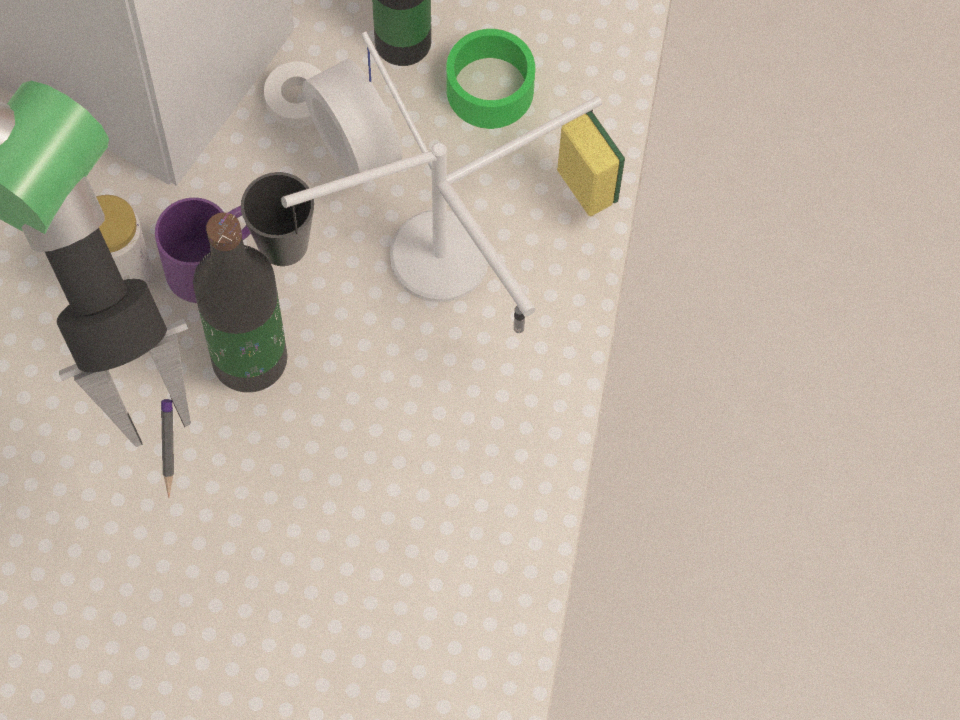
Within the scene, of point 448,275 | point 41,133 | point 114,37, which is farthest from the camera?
point 448,275

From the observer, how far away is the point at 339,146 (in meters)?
2.436

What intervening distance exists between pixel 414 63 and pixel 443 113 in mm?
66

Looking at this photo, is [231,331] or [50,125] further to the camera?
[231,331]

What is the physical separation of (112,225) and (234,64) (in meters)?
0.237

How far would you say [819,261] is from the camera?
3356 mm

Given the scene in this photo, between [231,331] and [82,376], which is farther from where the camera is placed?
[231,331]

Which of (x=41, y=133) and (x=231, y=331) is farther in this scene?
(x=231, y=331)

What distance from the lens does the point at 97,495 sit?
2.361m

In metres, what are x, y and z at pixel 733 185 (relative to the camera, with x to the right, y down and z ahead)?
(0.356, -0.245, 3.399)

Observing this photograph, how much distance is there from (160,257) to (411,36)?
352 millimetres

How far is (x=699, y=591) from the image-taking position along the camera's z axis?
3.174m

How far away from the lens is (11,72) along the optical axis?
8.120ft

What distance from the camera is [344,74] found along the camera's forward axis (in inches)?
93.13

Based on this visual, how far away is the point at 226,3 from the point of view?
2.349 metres

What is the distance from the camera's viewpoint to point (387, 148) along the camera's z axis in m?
2.370

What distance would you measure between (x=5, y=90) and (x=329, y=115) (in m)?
0.359

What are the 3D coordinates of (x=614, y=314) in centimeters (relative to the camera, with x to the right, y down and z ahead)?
(13.6, -4.6, 244.1)

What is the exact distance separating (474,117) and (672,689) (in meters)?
0.952

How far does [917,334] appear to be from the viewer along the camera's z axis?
3316 millimetres

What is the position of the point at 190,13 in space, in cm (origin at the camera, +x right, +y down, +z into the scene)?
(-27.3, -32.6, 228.1)

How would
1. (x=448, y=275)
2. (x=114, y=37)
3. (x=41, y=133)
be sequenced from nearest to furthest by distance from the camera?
(x=41, y=133)
(x=114, y=37)
(x=448, y=275)

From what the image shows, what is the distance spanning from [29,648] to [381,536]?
351mm
